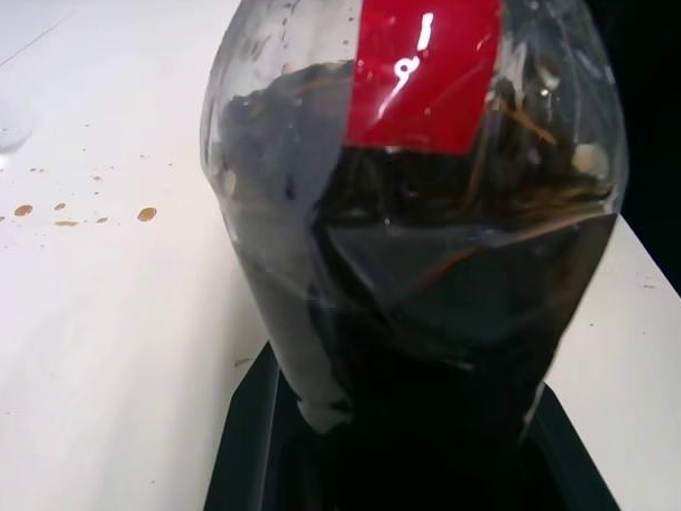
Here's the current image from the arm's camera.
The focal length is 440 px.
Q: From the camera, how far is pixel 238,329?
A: 17.4 cm.
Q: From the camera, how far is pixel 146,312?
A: 18.1 cm.
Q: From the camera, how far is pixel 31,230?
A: 21.9 cm.
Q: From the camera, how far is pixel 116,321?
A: 17.8 cm.
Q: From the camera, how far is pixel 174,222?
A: 21.8 cm.
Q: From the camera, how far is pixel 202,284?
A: 19.0 cm.
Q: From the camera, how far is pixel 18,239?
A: 21.5 cm.
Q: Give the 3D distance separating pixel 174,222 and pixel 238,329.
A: 7.6 cm.
